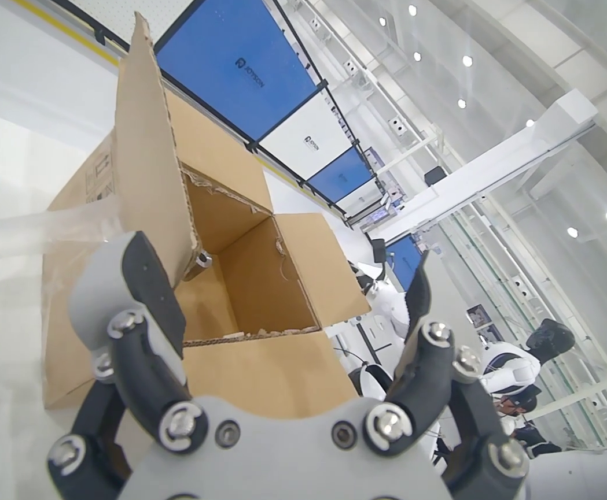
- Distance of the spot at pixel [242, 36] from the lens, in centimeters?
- 207.4 centimeters
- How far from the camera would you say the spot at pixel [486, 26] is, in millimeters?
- 4363 millimeters
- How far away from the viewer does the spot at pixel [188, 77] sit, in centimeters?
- 217.3 centimeters
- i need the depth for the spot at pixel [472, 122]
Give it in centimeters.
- 581.0 centimeters
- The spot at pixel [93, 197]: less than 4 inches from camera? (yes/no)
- no
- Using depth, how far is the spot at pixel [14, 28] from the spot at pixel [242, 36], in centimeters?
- 148.1 centimeters
